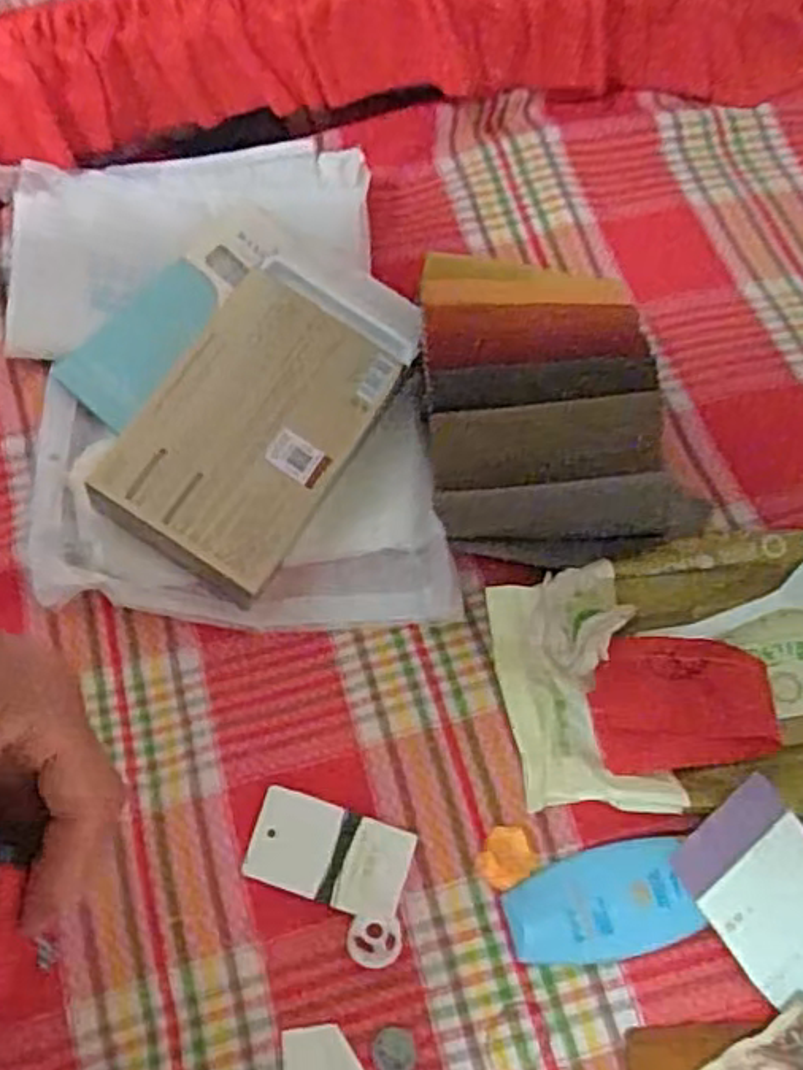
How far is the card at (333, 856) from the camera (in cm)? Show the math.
Opposite edges: (253, 828), (406, 883)
True size ≈ 7.3 cm
Size in pixels = √((406 - 253)² + (883 - 828)²) = 163 px
Focal length ≈ 950 px
Distance from the camera = focal length × true size / size in pixels = 950 × 7.3 / 163 = 42.5 cm
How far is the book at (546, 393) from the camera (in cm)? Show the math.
Opposite edges: (559, 272), (559, 570)
True size ≈ 16.2 cm
Size in pixels = 570 - 272 = 298 px
Distance from the camera = focal length × true size / size in pixels = 950 × 16.2 / 298 = 51.6 cm
